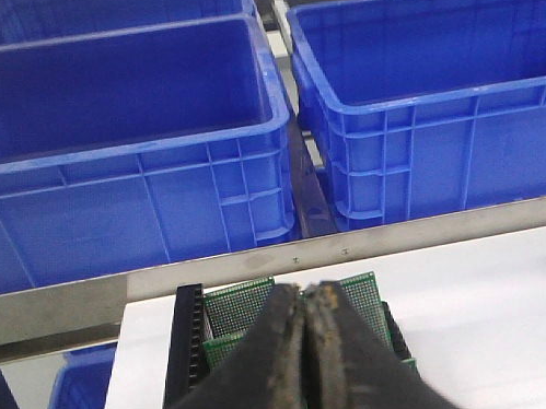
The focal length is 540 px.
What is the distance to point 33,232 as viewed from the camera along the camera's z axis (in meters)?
0.538

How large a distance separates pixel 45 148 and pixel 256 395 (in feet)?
2.666

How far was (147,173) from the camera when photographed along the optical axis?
1.672 feet

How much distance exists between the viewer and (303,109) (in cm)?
75.5

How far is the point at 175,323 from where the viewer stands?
40.5 cm

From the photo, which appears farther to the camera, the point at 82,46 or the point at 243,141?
the point at 82,46

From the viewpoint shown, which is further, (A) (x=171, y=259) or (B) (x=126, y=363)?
(A) (x=171, y=259)

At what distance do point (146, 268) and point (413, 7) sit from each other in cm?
51.7

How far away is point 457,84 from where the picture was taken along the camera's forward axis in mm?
831

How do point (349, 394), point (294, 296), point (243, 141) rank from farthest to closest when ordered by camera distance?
point (243, 141), point (294, 296), point (349, 394)

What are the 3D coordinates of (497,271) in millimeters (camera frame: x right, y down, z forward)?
(231, 69, 545)

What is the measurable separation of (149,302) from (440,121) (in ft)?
1.167

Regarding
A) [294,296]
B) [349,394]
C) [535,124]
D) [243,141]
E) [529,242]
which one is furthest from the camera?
[529,242]

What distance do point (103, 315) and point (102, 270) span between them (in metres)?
0.054

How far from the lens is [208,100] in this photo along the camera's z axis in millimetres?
797

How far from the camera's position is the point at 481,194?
0.589m

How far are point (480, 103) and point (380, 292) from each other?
0.697 feet

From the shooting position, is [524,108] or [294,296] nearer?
[294,296]

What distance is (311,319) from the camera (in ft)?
0.354

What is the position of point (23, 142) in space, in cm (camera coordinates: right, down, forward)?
(-35.9, -9.0, 80.1)

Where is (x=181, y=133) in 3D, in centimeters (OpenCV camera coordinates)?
(-13.8, -10.6, 81.6)

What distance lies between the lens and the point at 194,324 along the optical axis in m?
0.402

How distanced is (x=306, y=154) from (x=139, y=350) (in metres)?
0.328
